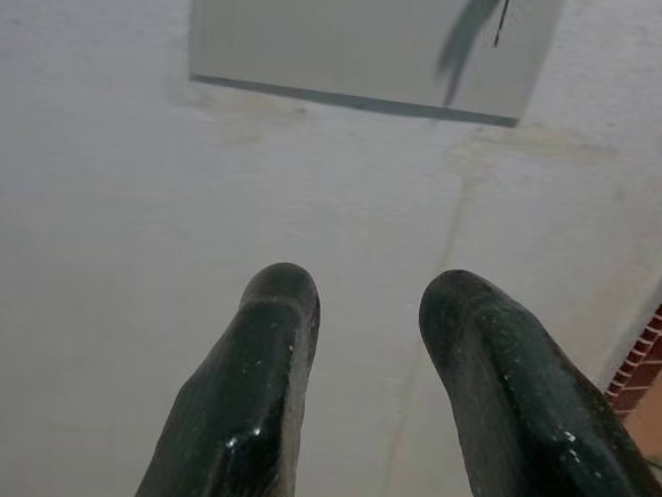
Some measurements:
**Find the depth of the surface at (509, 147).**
42.5 cm.

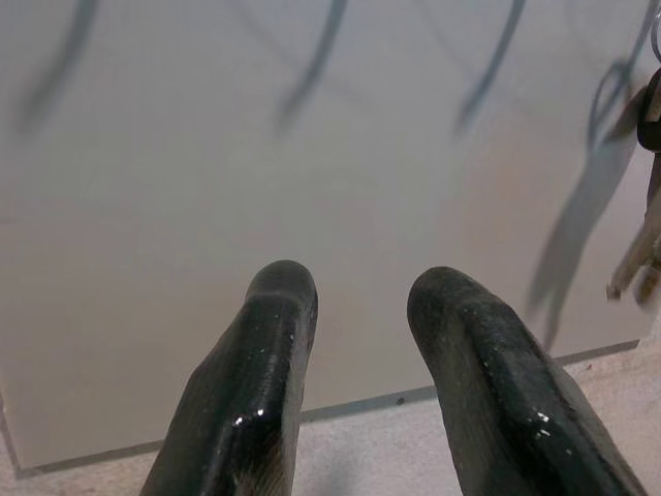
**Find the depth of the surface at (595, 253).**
18.9 cm.

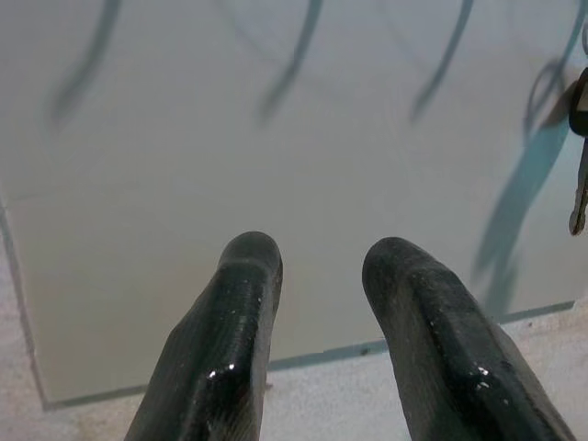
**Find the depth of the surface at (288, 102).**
13.3 cm.

